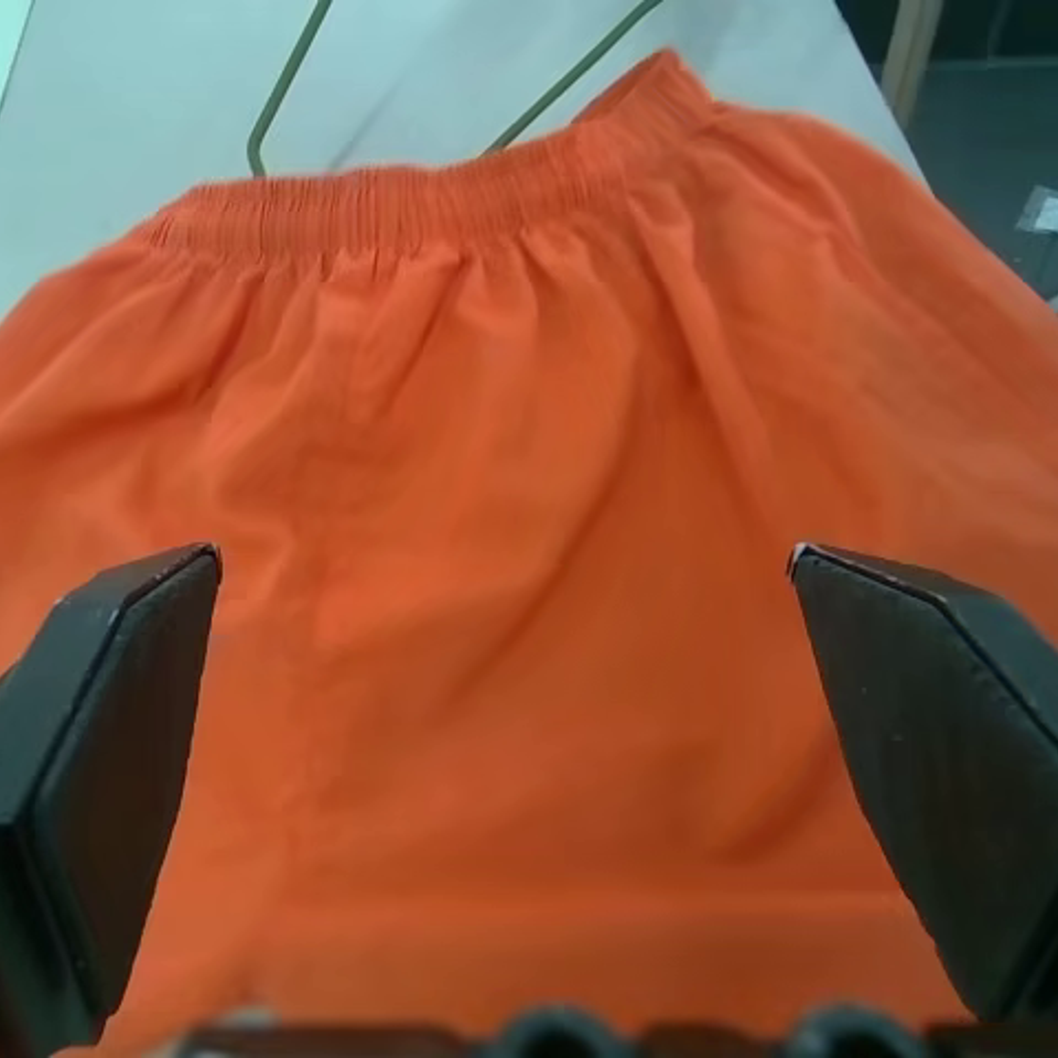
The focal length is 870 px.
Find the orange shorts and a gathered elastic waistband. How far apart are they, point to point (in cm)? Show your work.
Orange shorts: pixel (508, 417), depth ≈ 24.9 cm
Gathered elastic waistband: pixel (391, 208), depth ≈ 29.4 cm
Difference across the image ≈ 8.5 cm
Depth difference = 29.4 - 24.9 = 4.5 cm
Total distance = sqrt(difference across the image^2 + depth difference^2) = sqrt(8.5^2 + 4.5^2) = 9.6 cm
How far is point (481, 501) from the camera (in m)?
0.237
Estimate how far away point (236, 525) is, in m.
0.242
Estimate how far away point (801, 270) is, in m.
0.252
